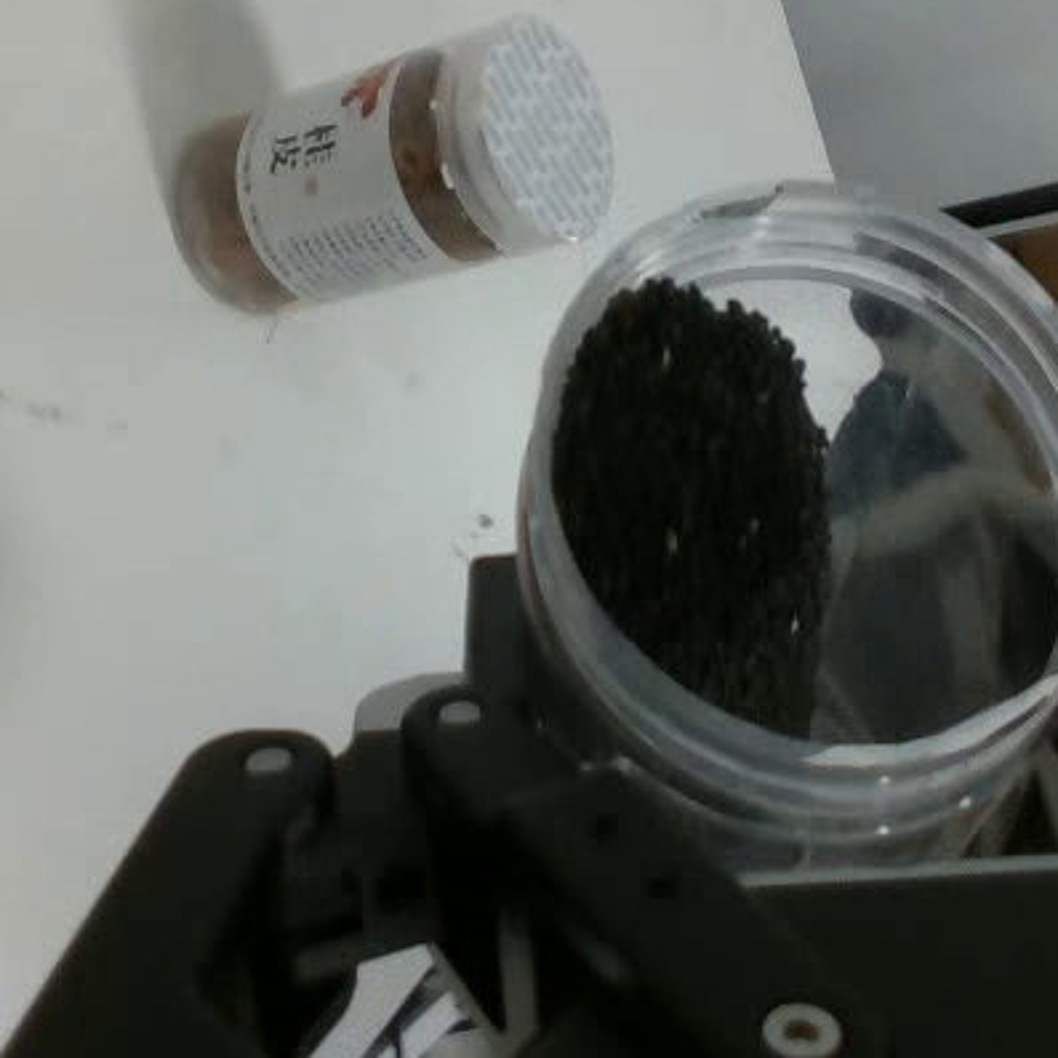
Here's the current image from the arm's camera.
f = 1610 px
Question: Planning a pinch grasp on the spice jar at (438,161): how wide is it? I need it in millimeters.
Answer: ~59 millimeters.

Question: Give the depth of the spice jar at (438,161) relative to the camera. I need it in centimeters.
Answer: ~42.6 centimeters.

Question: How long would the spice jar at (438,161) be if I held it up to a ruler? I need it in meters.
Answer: ~0.130 meters.

